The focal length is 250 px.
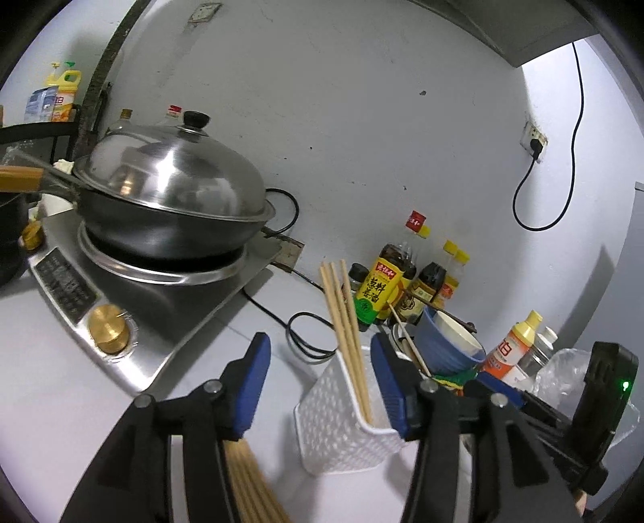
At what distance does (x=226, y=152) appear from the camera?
0.290 m

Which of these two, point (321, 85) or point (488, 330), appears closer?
point (321, 85)

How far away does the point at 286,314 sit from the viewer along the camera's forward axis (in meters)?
0.447

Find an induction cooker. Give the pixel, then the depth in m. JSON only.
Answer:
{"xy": [133, 306], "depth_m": 0.193}

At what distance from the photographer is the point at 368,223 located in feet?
1.809

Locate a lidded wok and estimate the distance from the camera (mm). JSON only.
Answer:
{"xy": [173, 189], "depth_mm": 209}

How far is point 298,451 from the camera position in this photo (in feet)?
0.720

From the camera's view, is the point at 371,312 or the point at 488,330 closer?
the point at 371,312

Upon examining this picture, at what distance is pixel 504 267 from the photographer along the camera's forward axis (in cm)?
53.8

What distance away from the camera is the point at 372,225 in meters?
0.551

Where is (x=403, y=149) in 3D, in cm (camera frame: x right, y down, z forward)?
(19.0, -28.0, 48.0)

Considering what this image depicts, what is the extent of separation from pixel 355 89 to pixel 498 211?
1.501 feet

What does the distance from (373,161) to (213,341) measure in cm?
47.4

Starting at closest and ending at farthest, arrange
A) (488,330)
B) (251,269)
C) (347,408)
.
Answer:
1. (347,408)
2. (251,269)
3. (488,330)

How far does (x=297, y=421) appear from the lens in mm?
250

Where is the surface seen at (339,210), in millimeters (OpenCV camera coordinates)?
(47, -145, 549)

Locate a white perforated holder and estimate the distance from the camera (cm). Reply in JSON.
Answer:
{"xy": [342, 427], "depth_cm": 17.5}

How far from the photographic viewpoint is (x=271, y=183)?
0.542 metres

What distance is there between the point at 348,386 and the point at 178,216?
0.212 m

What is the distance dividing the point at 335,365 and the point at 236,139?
54.5 centimetres
